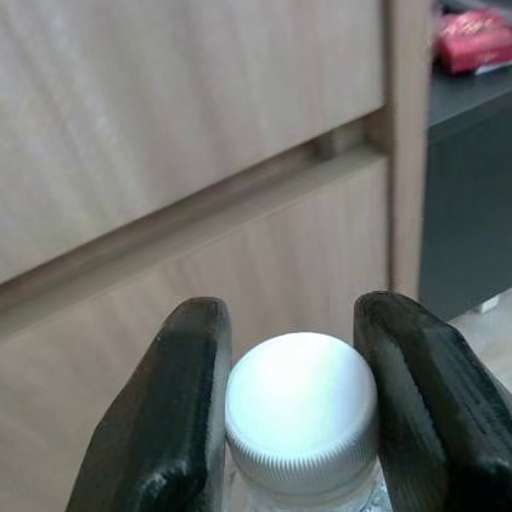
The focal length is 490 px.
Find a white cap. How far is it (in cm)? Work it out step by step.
Position in the image: (302, 418)
Opposite edges: (298, 333), (304, 504)
Span in the image = √((304 - 298)² + (504 - 333)²) = 171 px
Actual span ≈ 3.0 cm
Depth = focal length · actual span / span in the image = 490 · 3.0 / 171 = 8.6 cm
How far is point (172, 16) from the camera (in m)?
0.13
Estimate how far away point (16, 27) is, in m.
0.11
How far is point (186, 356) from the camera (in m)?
0.07
